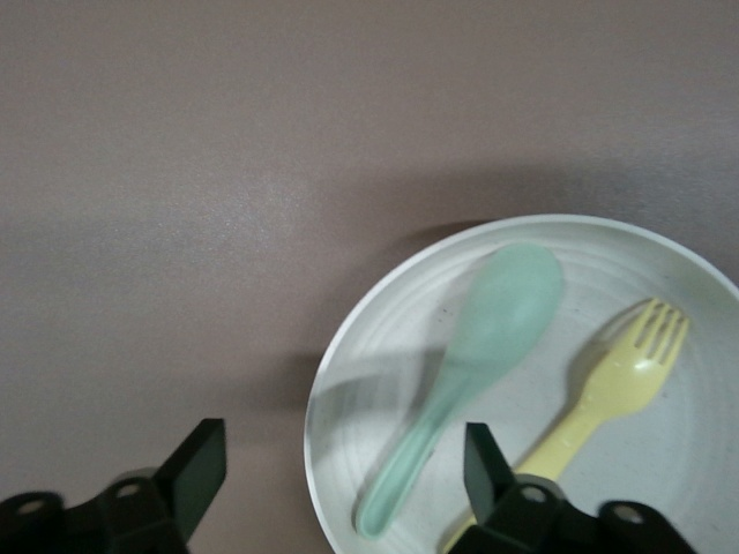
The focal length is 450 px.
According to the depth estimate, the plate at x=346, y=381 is 205 mm from the camera.
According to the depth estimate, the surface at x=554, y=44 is 187 mm from the camera.
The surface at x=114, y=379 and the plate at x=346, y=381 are 113 mm apart.
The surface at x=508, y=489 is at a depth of 114 mm.
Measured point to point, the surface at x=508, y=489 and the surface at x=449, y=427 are 97 mm apart.
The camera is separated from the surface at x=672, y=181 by 193 mm.
